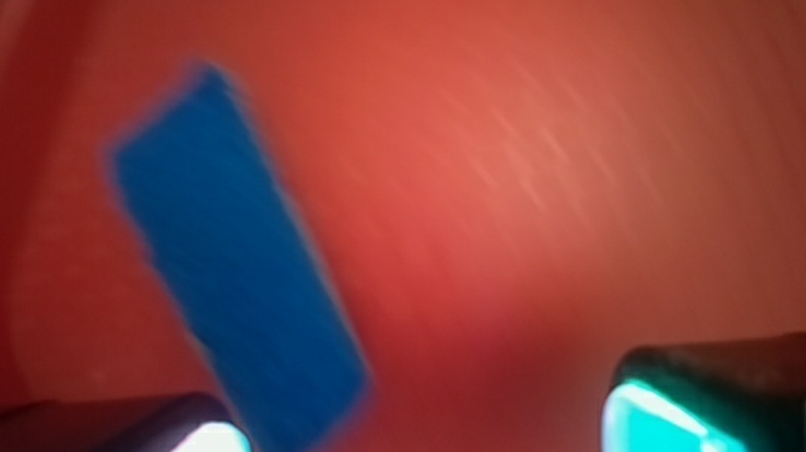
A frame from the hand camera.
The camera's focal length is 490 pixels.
The longest side of the sponge located at (239, 261) is approximately 3.3 inches.
Measured across, the sponge located at (239, 261) comes to 1.3 inches.
